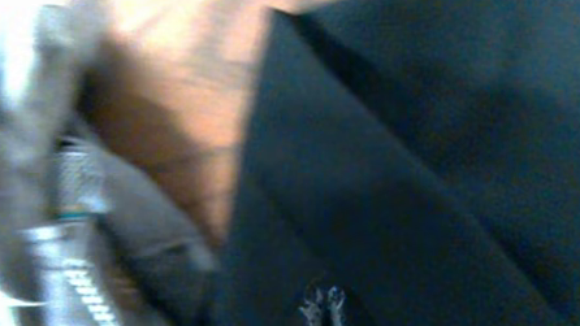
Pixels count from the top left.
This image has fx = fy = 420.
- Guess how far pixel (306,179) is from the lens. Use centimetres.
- 13.4cm.
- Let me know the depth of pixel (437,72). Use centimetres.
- 11.9cm.
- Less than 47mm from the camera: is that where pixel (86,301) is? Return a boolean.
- False
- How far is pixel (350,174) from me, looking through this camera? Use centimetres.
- 12.7cm.
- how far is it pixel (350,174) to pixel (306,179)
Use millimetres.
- 15mm.
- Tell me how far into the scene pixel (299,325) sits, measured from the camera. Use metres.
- 0.073m.
